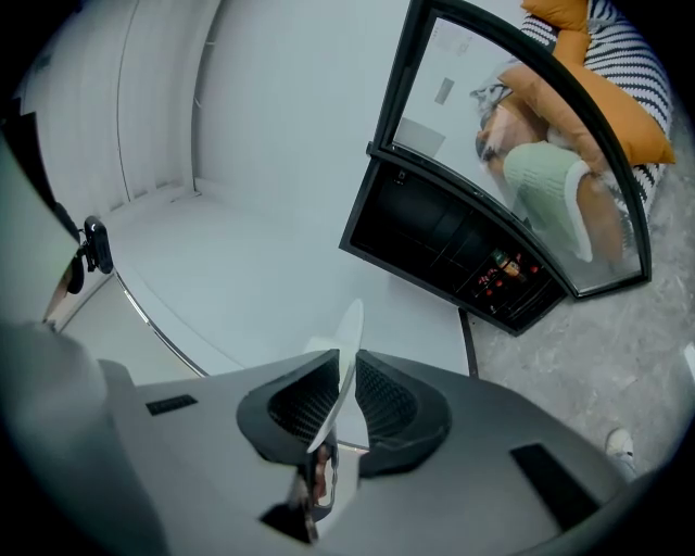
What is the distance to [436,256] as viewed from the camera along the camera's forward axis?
2.466 ft

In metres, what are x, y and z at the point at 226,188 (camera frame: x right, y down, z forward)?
(-1.072, -0.755, 1.137)

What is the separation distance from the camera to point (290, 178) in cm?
95.0

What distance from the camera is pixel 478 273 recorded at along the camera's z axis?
0.724m

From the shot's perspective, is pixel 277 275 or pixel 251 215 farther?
pixel 251 215

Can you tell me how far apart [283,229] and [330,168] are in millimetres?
551

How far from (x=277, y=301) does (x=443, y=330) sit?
0.969 m

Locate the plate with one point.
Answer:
[348, 325]

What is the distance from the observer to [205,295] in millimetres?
640

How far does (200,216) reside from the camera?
3.300 feet

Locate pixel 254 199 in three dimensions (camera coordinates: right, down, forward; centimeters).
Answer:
(-73.9, -59.2, 111.5)

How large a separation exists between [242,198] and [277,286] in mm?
922

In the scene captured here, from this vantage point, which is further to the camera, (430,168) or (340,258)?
(340,258)

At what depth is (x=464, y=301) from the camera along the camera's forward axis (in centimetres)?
57.3

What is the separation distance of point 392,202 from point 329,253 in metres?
0.539

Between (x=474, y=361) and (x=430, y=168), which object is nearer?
(x=430, y=168)

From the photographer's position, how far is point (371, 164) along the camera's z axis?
0.414 metres

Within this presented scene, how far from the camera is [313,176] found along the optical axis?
0.903 m
